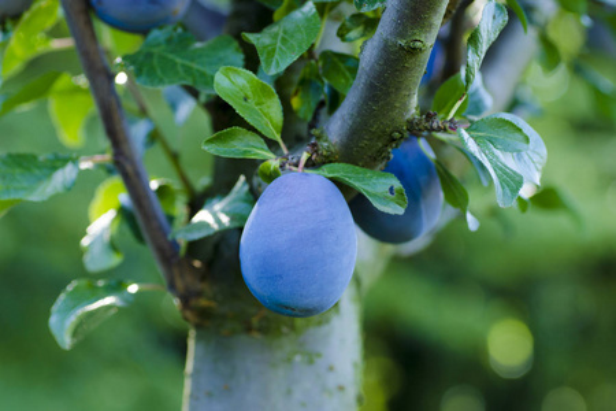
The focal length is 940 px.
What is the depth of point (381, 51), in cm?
32.4
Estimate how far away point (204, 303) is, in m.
0.43
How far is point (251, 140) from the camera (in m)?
0.34
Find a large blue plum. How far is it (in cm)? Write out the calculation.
Position in the image: (299, 245)
Opposite edges: (290, 315), (307, 174)
Size in the image = √((307 − 290)² + (315 − 174)²) = 142 px
Real size ≈ 4.9 cm
Depth = focal length × real size ÷ size in the image = 940 × 4.9 ÷ 142 = 32.4 cm
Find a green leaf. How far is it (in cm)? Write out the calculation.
Position in the image: (182, 59)
Opposite edges: (125, 62), (242, 56)
Size in the image = √((242 − 125)² + (62 − 56)²) = 117 px
Real size ≈ 4.9 cm
Depth = focal length × real size ÷ size in the image = 940 × 4.9 ÷ 117 = 39.4 cm
